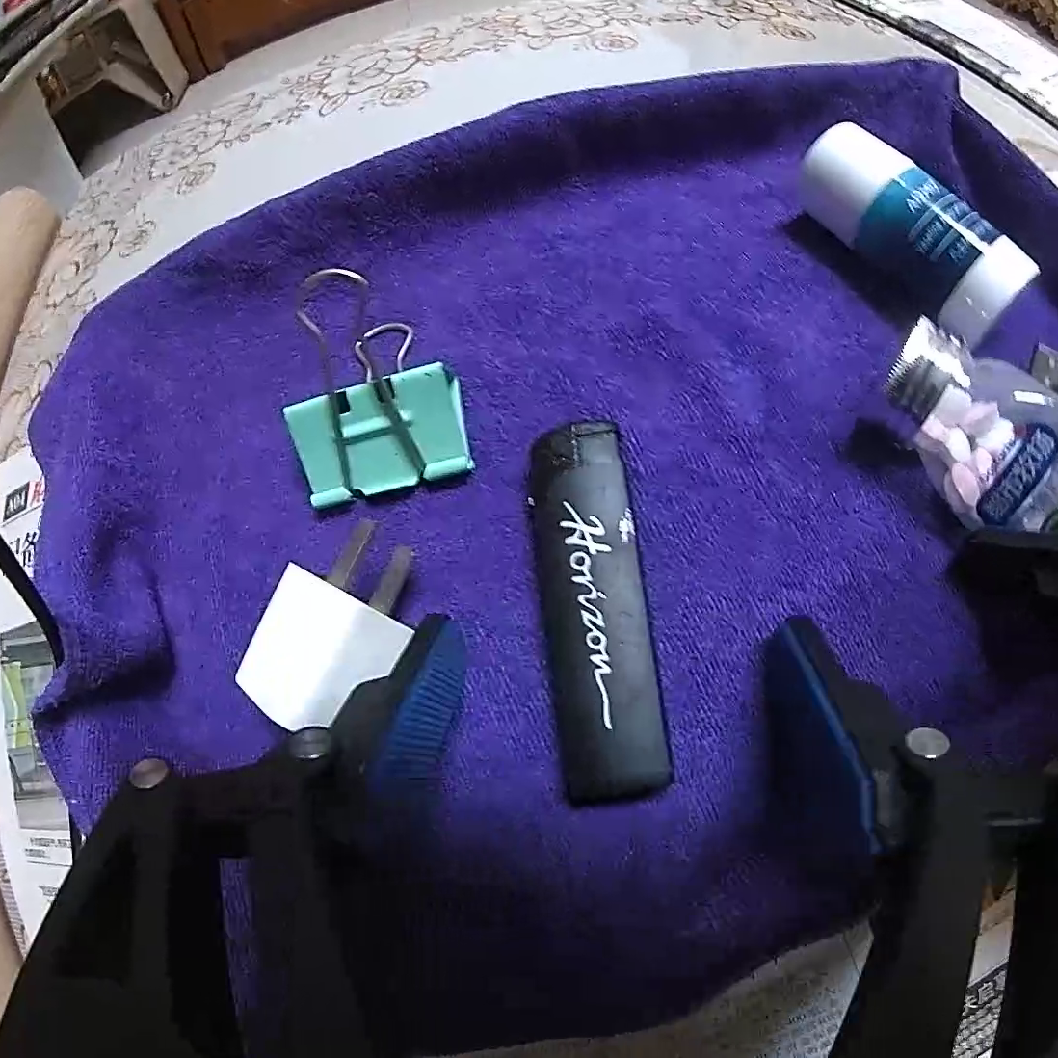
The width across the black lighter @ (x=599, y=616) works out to 21 millimetres.
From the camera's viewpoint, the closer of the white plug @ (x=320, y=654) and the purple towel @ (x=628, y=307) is the white plug.
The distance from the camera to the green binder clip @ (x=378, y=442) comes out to 129 millimetres.
